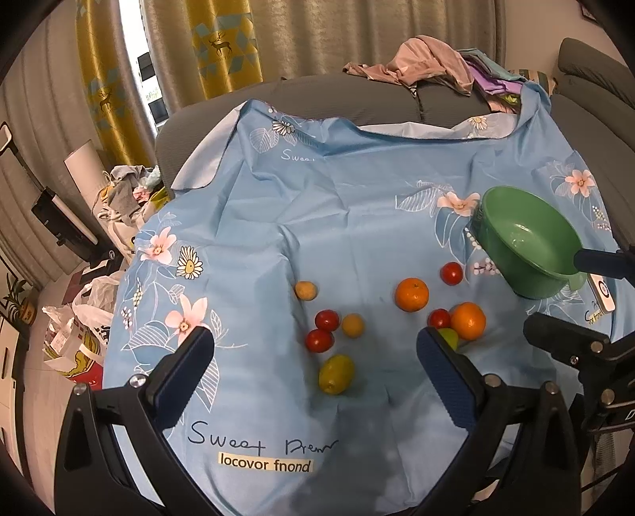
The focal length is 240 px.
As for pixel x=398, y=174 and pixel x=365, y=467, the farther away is pixel x=398, y=174.
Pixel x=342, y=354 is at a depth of twenty-six centimetres.
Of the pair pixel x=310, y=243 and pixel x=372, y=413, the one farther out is pixel x=310, y=243.
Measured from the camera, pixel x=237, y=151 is fifty-four centimetres away.
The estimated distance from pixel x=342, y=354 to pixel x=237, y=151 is fifty-two centimetres.
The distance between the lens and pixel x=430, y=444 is seventeen centimetres.
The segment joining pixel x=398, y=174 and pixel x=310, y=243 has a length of twenty-seven centimetres.
